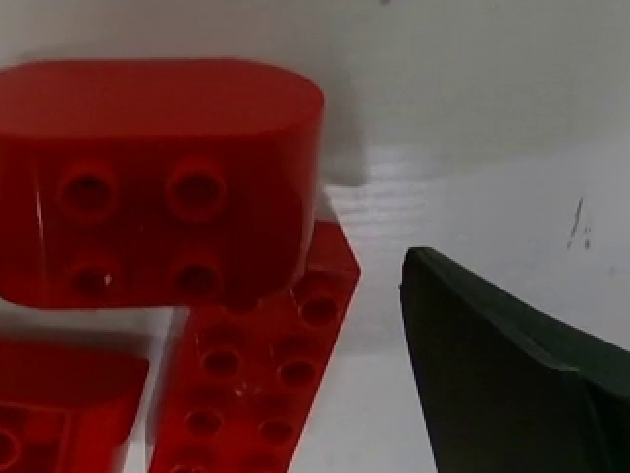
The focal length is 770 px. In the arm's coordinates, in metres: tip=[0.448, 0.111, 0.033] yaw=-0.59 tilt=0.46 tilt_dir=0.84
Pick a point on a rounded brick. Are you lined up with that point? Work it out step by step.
Rounded brick: pixel (136, 179)
Spot straight below the gripper: (175, 220)
Error right in the picture ~ -0.006 m
Error up in the picture ~ 0.029 m
Picture right, in the arm's axes = (cos(yaw), sin(yaw)) = (cos(-0.59), sin(-0.59)) = (0.831, -0.556)
Picture up, in the arm's axes = (-sin(yaw), cos(yaw)) = (0.556, 0.831)
Move = error right * picture right + error up * picture up = -0.006 * (0.831, -0.556) + 0.029 * (0.556, 0.831) = (0.011, 0.027) m
Goal = tip + move = (0.448, 0.111) + (0.011, 0.027) = (0.459, 0.138) m
Distance to move = sqrt(0.011**2 + 0.027**2) = 0.029 m
Lined up (within 0.02 m)? 0.029 >= 0.02, so no
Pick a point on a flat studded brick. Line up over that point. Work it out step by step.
Flat studded brick: pixel (254, 375)
Spot straight below the gripper: (175, 220)
Error right in the picture ~ 0.016 m
Error up in the picture ~ -0.027 m
Picture right, in the arm's axes = (cos(yaw), sin(yaw)) = (cos(-0.59), sin(-0.59)) = (0.831, -0.556)
Picture up, in the arm's axes = (-sin(yaw), cos(yaw)) = (0.556, 0.831)
Move = error right * picture right + error up * picture up = 0.016 * (0.831, -0.556) + (-0.027) * (0.556, 0.831) = (-0.002, -0.031) m
Goal = tip + move = (0.448, 0.111) + (-0.002, -0.031) = (0.446, 0.080) m
Distance to move = sqrt((-0.002)**2 + (-0.031)**2) = 0.031 m
Lined up before moving (within 0.02 m)? 0.031 >= 0.02, so no
